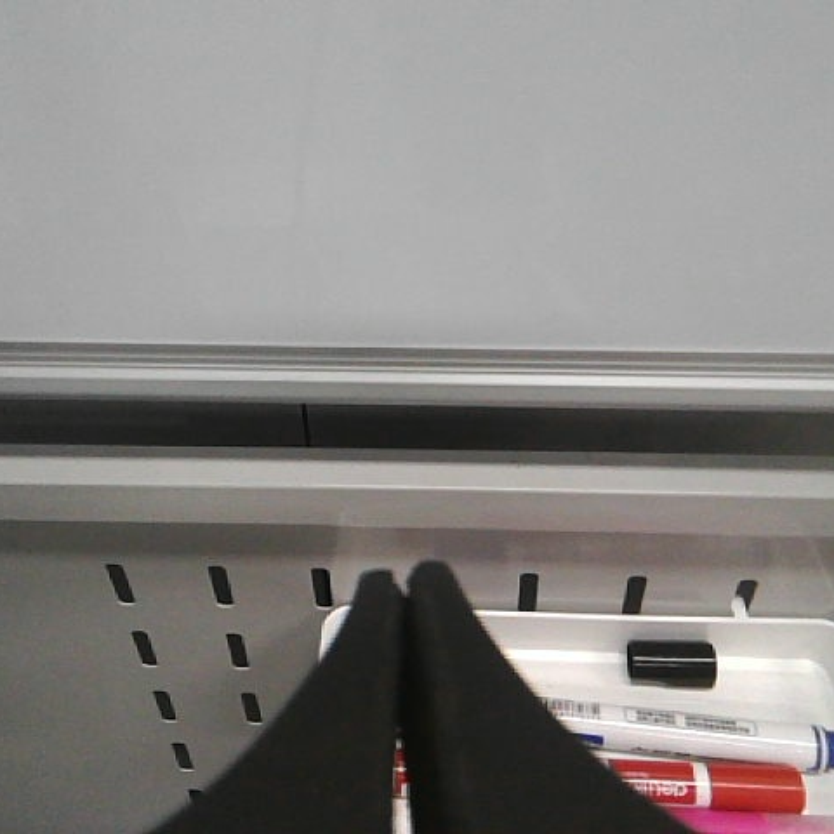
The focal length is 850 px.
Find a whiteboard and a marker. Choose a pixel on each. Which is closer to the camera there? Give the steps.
Whiteboard: pixel (702, 178), depth ~ 21.8 cm
Marker: pixel (810, 747), depth ~ 29.6 cm
Depths: 21.8 < 29.6
Closer: whiteboard
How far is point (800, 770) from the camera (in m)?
0.294
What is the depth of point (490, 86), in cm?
20.7
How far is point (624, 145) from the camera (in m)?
0.214
